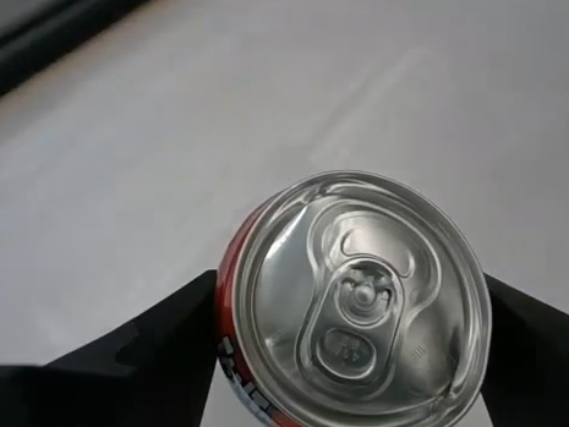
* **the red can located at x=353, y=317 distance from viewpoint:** 8 centimeters
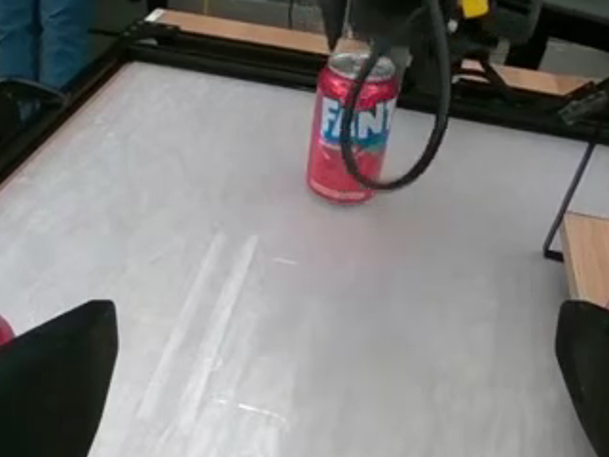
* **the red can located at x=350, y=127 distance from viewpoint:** 46 centimeters
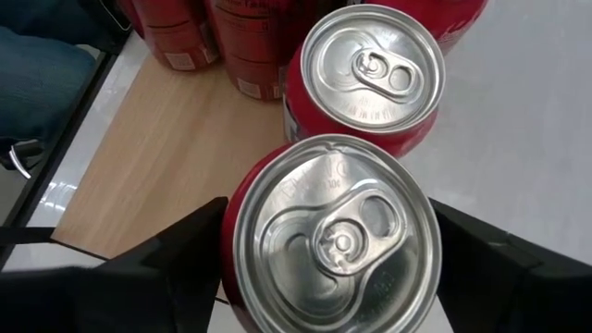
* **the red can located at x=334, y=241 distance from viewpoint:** 8 centimeters
